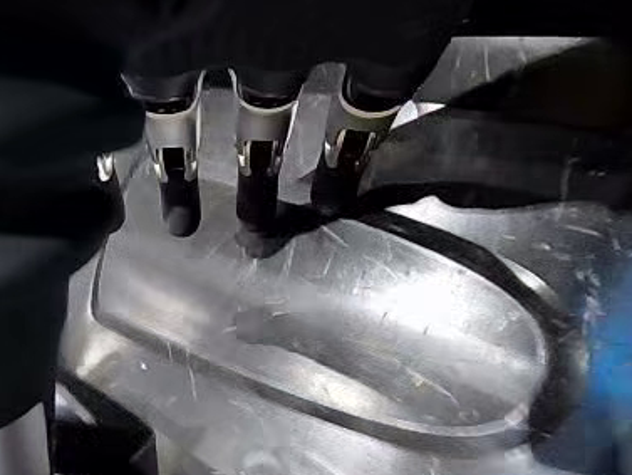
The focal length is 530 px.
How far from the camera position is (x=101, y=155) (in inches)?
2.37

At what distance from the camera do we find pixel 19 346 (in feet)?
0.196

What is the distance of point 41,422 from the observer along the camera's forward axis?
6.9 cm

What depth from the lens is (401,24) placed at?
84 mm

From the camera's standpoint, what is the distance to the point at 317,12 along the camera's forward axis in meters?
0.076

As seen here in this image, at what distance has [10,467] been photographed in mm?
65

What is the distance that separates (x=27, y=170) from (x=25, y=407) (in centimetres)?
3.4

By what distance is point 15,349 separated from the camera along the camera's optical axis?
59mm

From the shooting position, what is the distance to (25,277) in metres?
0.055

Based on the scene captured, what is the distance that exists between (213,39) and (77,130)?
0.095 ft

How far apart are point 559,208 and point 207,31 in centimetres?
8.7

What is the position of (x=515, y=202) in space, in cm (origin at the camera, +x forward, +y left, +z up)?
(13.4, -4.4, 0.7)

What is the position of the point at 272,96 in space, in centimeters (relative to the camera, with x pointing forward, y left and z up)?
(13.0, 1.1, 3.3)

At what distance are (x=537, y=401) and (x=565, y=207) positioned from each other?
0.136ft

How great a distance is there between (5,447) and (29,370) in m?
0.012

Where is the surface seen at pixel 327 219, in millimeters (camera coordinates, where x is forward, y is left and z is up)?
(166, -3, 5)

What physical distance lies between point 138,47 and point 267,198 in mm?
103

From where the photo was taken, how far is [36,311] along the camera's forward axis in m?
0.060
